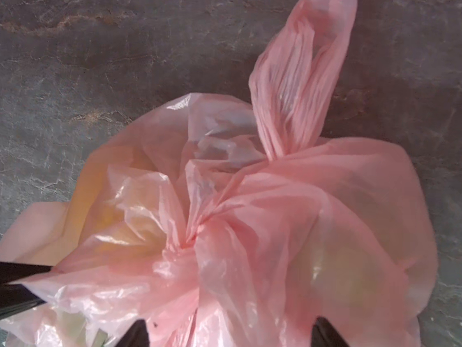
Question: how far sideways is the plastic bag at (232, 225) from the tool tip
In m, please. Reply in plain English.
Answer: The lateral move that lines the hand up with the plastic bag at (232, 225) is 0.004 m right.

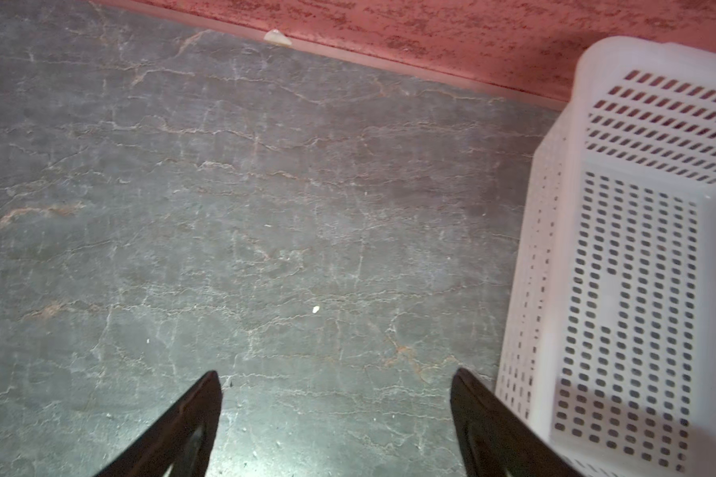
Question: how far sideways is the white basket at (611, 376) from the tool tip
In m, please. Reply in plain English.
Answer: The lateral move that lines the hand up with the white basket at (611, 376) is 0.271 m right.

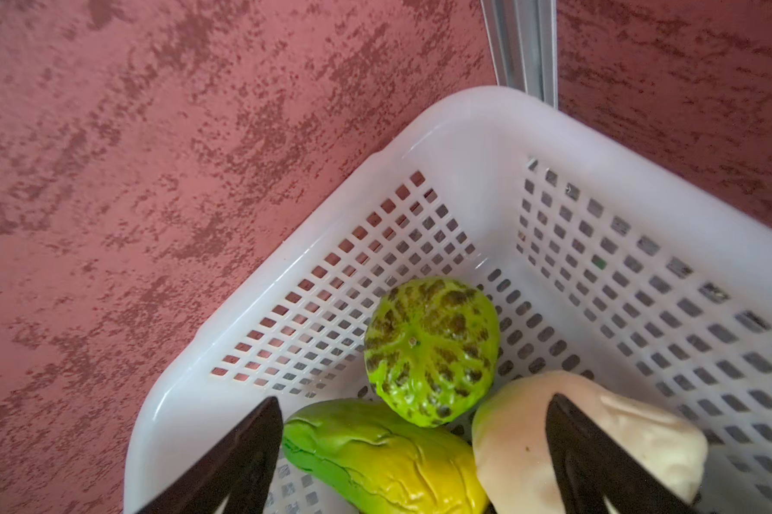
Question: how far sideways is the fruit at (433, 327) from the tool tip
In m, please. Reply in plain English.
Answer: The lateral move that lines the hand up with the fruit at (433, 327) is 0.013 m right.

